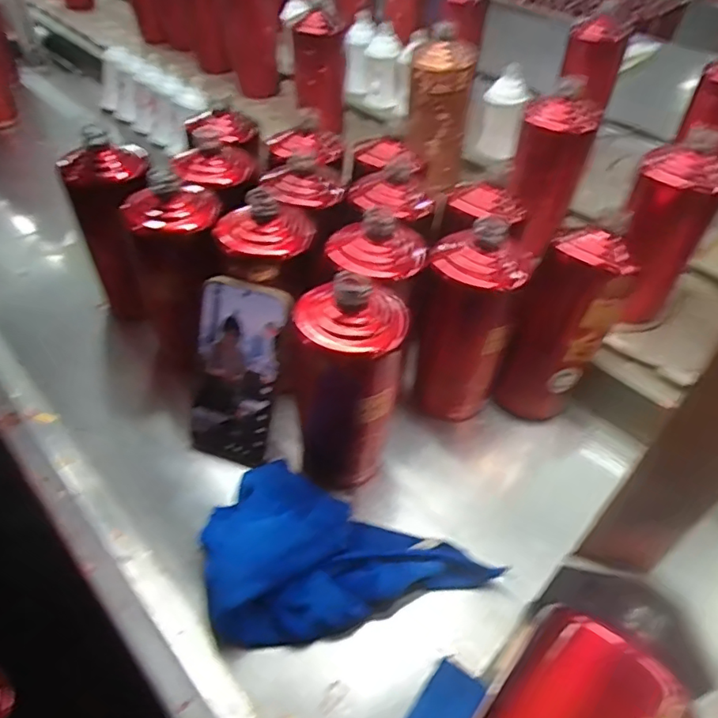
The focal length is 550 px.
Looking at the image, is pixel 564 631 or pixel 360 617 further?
pixel 360 617

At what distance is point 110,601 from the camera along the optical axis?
15.68 inches

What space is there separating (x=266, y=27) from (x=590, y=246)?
0.67 meters

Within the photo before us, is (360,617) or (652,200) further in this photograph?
(652,200)

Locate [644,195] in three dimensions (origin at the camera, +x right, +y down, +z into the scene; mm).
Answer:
(264, -151, 513)

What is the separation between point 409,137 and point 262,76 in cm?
33.8

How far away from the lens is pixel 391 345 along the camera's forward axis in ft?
1.26

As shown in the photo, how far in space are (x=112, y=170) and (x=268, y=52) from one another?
19.41 inches

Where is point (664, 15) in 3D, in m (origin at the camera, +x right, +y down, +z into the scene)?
(0.944, -1.061, 1.710)

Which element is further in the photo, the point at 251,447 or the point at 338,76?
the point at 338,76

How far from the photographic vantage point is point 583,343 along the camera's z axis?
0.48 meters

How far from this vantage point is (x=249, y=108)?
0.89m

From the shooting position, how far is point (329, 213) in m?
0.53

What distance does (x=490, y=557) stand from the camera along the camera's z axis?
45.7 centimetres

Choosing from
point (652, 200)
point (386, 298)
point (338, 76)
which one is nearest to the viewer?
point (386, 298)

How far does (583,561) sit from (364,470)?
192mm

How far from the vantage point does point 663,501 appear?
286 millimetres

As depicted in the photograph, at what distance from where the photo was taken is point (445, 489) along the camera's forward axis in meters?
0.49

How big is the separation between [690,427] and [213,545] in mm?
314

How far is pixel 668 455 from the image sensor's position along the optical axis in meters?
0.27

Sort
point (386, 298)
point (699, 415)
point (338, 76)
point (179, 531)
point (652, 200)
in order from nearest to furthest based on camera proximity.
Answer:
point (699, 415) → point (386, 298) → point (179, 531) → point (652, 200) → point (338, 76)

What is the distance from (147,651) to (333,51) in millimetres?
725

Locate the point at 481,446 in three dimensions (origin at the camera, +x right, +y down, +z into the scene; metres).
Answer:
(0.117, 0.084, 0.531)
